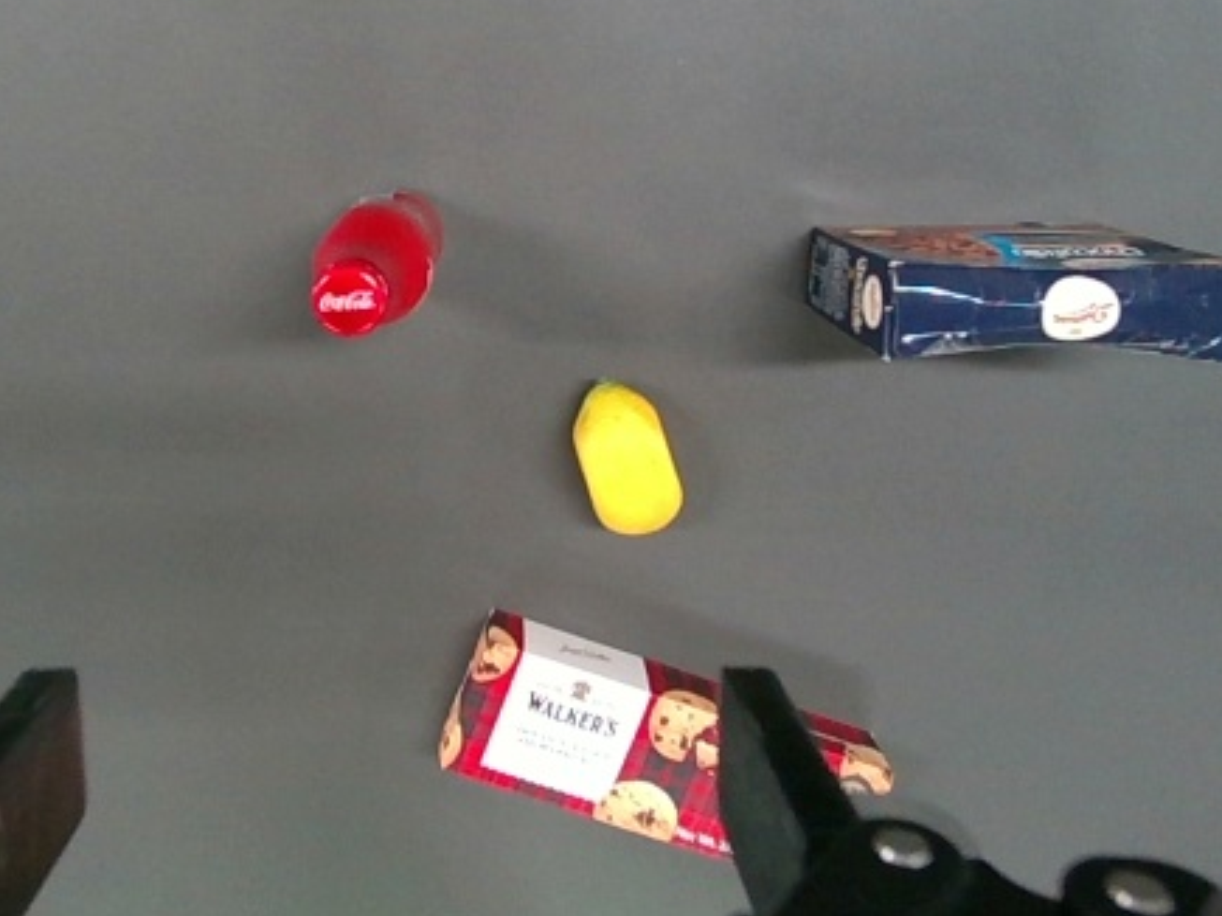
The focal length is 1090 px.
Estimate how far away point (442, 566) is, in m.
0.61
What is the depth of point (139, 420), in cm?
59.9
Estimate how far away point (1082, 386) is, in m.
0.58
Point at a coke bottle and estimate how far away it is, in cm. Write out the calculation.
Pixel: (377, 251)
Endpoints: (335, 223), (417, 304)
Span in the image = √((417 - 335)² + (304 - 223)²) = 115 px
Actual span ≈ 4.9 cm
Depth = focal length · actual span / span in the image = 1090 · 4.9 / 115 = 46.4 cm
